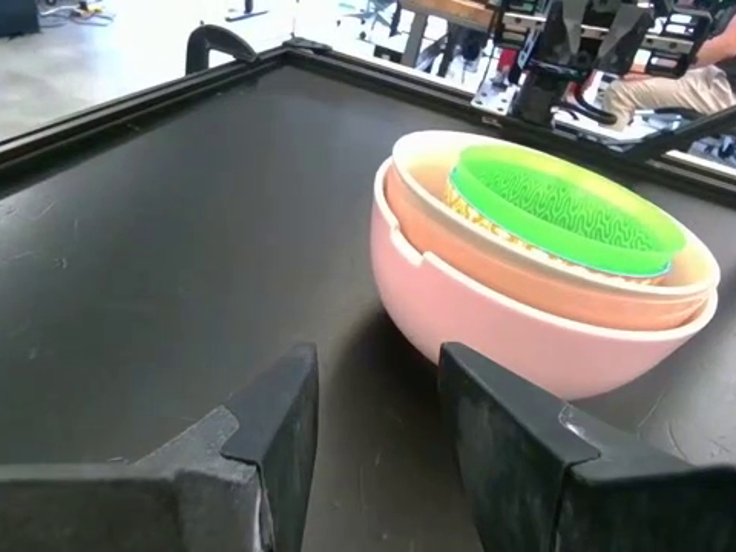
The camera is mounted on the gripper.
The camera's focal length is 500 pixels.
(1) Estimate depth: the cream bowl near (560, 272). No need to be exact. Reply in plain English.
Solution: The distance between the lens and the cream bowl near (560, 272) is 196 millimeters.
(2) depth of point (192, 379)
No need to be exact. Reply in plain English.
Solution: In camera coordinates, point (192, 379) has a depth of 243 millimeters.
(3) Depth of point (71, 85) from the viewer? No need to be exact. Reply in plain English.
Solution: In this image, the depth of point (71, 85) is roughly 2412 millimeters.
